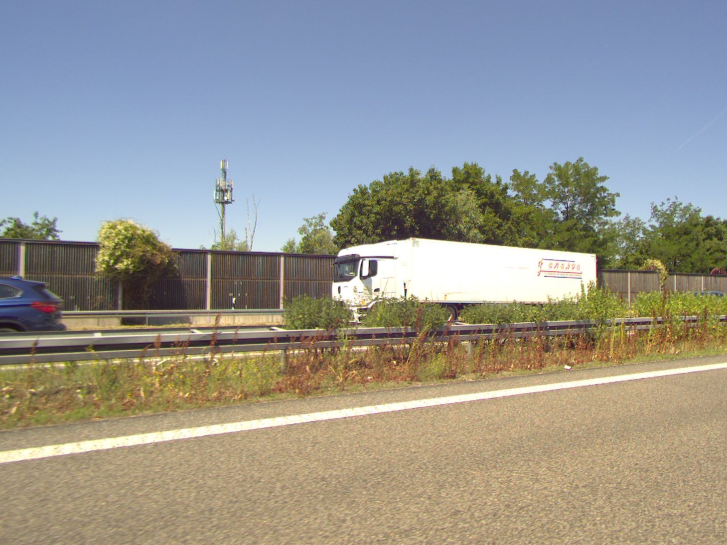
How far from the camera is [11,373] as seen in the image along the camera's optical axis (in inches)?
263

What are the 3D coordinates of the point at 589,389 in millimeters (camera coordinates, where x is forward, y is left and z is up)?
(6807, -3226, -1602)

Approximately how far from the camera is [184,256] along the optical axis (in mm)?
27093

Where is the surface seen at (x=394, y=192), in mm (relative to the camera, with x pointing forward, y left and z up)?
(35364, -2318, 5524)

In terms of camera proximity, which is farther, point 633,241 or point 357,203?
point 633,241

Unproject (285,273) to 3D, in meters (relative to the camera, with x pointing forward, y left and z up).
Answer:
(29.05, 4.54, -0.07)

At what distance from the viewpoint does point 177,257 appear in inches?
1060

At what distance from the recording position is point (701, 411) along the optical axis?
5.66 metres

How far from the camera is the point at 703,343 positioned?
38.6 ft

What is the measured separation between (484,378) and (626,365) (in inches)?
124

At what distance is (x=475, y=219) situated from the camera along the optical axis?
38.1m

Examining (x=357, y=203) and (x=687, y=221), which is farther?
(x=687, y=221)

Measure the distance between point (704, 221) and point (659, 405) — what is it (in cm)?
6116

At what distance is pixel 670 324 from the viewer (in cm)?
1177

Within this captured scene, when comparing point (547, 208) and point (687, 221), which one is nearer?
point (547, 208)

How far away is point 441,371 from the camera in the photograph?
7.77 m

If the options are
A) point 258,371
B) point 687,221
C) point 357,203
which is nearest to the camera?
point 258,371

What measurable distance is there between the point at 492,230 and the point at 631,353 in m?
28.7

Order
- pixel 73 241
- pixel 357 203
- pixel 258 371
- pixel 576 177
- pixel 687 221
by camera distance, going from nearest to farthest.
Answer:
pixel 258 371, pixel 73 241, pixel 357 203, pixel 576 177, pixel 687 221

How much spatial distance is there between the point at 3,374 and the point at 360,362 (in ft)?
16.0

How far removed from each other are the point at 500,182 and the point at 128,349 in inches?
1450

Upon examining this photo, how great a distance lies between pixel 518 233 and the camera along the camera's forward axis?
40.8m

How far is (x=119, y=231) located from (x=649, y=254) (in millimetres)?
55330
